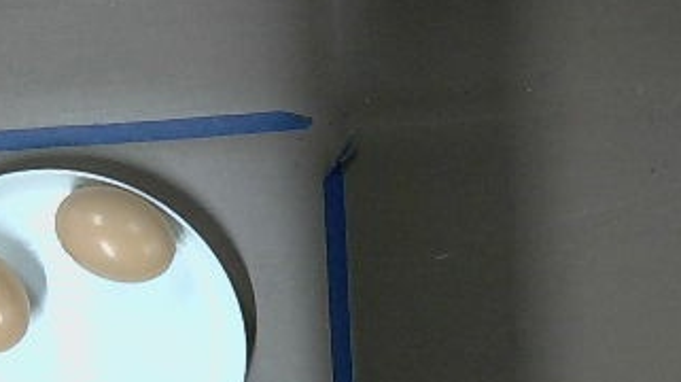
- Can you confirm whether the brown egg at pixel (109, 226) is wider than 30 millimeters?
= yes
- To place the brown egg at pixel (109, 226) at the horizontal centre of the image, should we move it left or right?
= right
